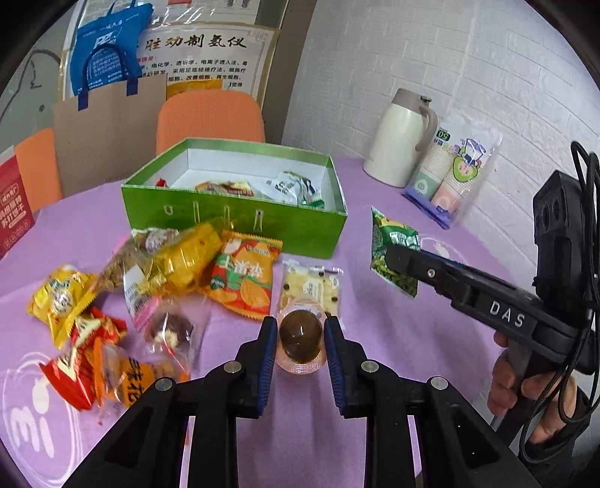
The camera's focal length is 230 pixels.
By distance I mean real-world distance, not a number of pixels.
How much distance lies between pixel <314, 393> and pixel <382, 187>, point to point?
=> 48.9 cm
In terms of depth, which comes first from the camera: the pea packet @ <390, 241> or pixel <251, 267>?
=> The pea packet @ <390, 241>
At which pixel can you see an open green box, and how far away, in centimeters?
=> <240, 222>, 24.7 cm
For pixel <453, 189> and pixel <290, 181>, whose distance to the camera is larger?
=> Pixel <453, 189>
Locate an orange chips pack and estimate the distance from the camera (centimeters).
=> <244, 277>, 22.3 cm
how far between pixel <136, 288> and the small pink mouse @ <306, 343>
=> I don't see any small pink mouse in this image.
